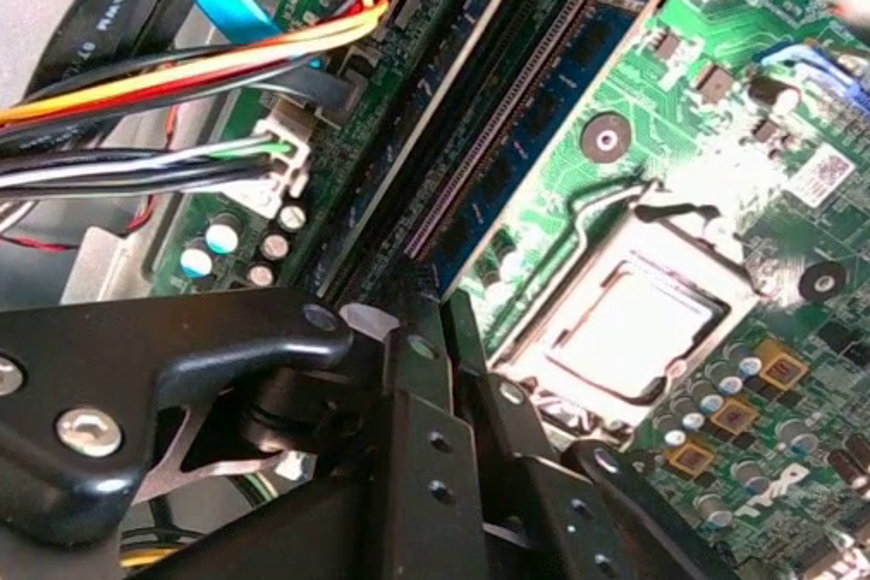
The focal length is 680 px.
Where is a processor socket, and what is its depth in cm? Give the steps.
Location: (655, 300)
Opposite edges: (561, 402), (704, 244)
Span in the image = sqrt((704 - 561)**2 + (402 - 244)**2) = 213 px
Actual span ~ 5.7 cm
Distance from the camera = focal length * actual span / span in the image = 680 * 5.7 / 213 = 18.2 cm
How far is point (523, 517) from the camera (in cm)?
9.9
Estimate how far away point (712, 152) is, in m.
0.162
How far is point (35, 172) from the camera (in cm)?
11.3
